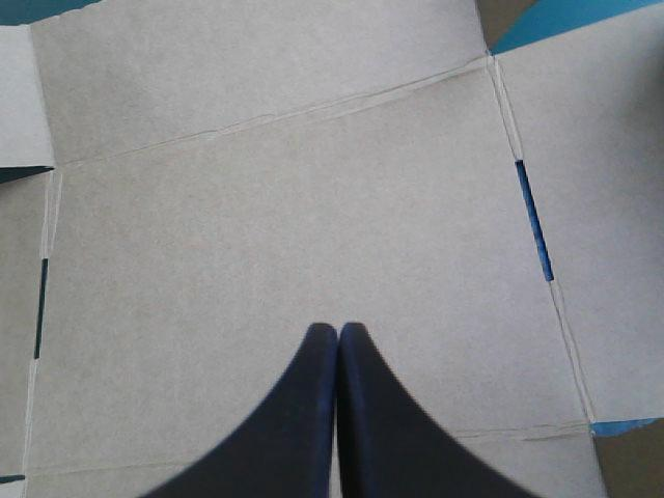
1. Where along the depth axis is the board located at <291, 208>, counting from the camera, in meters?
The camera is 0.280 m from the board located at <291, 208>.
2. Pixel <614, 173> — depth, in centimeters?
It's about 24.2 cm away.
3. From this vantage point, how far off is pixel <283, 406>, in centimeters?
The depth is 8.2 cm.
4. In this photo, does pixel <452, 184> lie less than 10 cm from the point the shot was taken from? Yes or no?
no
